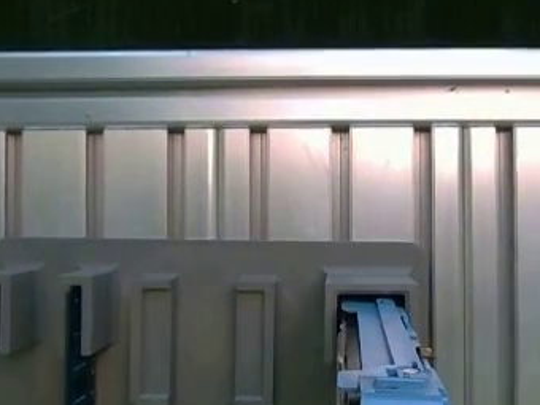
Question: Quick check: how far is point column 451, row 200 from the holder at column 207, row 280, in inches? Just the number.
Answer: 4.8

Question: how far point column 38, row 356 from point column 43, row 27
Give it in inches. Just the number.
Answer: 39.0

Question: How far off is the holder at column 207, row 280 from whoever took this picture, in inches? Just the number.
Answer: 11.8

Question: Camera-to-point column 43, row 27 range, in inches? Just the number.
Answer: 46.2

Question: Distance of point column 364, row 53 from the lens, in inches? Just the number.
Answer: 11.7

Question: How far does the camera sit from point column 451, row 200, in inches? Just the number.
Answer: 11.6

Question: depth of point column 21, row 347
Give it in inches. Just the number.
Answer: 11.6

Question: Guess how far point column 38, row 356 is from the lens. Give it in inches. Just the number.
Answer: 12.2

